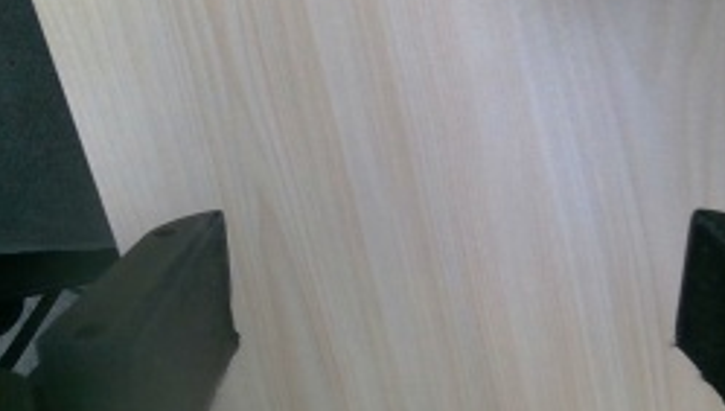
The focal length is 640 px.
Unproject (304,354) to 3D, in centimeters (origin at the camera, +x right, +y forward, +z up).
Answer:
(-2.6, 29.6, -6.9)

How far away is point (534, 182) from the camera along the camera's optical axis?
0.878ft

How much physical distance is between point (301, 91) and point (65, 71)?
0.099m

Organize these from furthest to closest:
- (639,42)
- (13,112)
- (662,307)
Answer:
(13,112), (662,307), (639,42)

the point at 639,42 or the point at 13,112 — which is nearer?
the point at 639,42

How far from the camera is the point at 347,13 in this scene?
0.257 meters

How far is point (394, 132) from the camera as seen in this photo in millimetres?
267

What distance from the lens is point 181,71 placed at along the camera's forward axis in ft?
0.879

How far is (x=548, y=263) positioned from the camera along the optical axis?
0.276m

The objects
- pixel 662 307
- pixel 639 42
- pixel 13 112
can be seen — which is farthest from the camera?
pixel 13 112

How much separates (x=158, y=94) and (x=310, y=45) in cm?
6.7

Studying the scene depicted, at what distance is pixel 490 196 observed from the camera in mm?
271

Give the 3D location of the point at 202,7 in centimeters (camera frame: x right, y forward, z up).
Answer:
(-6.4, 26.1, 8.0)

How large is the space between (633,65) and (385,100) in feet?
0.337

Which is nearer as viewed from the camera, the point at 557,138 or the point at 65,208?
the point at 557,138

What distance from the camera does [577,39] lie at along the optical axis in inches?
9.94

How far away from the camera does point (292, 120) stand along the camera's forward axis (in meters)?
0.270

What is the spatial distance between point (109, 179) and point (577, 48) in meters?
0.206

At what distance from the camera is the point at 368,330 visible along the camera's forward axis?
0.290 m

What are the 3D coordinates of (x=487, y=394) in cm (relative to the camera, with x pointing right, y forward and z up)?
(5.9, 29.4, -8.9)

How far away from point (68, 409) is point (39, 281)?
0.407 meters

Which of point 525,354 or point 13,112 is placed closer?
point 525,354

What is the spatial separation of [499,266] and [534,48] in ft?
0.311
